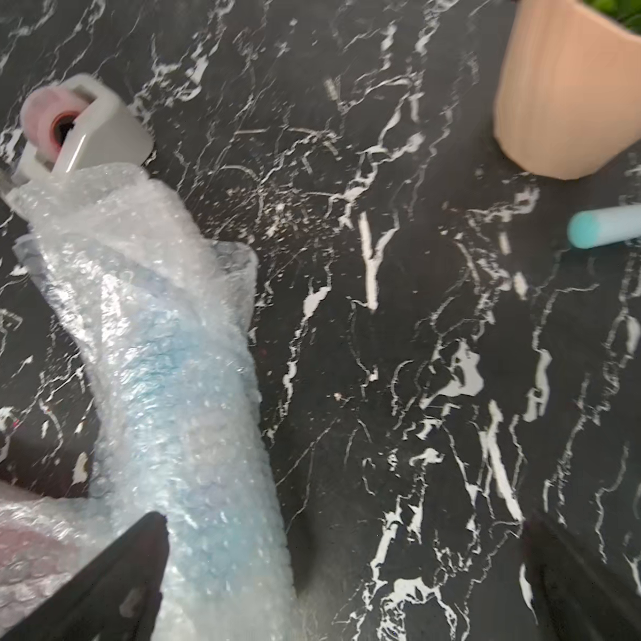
1. Quick sanity check: is the pink-cored tape roll closer than 20 inches to the end effector tips?
Options: Yes | No
Yes
